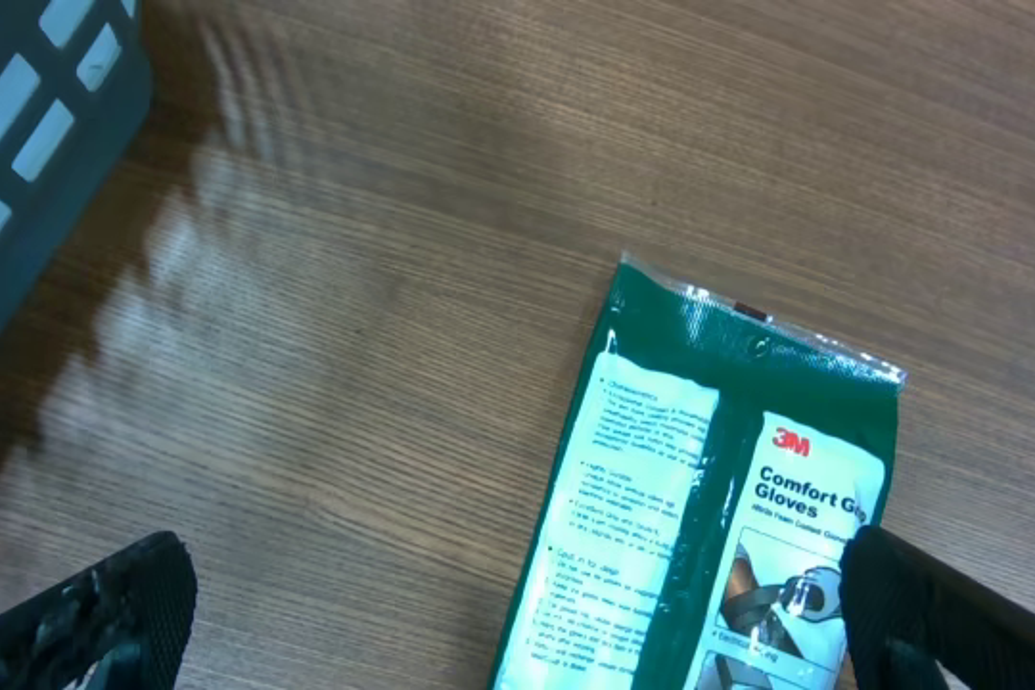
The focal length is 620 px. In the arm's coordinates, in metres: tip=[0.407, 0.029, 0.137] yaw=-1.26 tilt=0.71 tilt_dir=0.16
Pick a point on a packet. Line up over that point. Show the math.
Packet: at (723, 468)
Where the gripper would land: (467, 525)
Gap right in the picture: about 0.098 m
Gap up in the picture: about 0.023 m
Picture right, in the arm's axes = (cos(yaw), sin(yaw)) = (cos(-1.26), sin(-1.26)) = (0.306, -0.952)
Picture up, in the arm's axes = (-sin(yaw), cos(yaw)) = (0.952, 0.306)
Move = gap right * picture right + gap up * picture up = 0.098 * (0.306, -0.952) + 0.023 * (0.952, 0.306) = (0.052, -0.086) m
New position = tip + move = (0.407, 0.029) + (0.052, -0.086) = (0.459, -0.057) m
Distance to move = sqrt(0.052^2 + (-0.086)^2) = 0.100 m
Lined up before the move (within 0.02 m)? 0.100 >= 0.02, so no
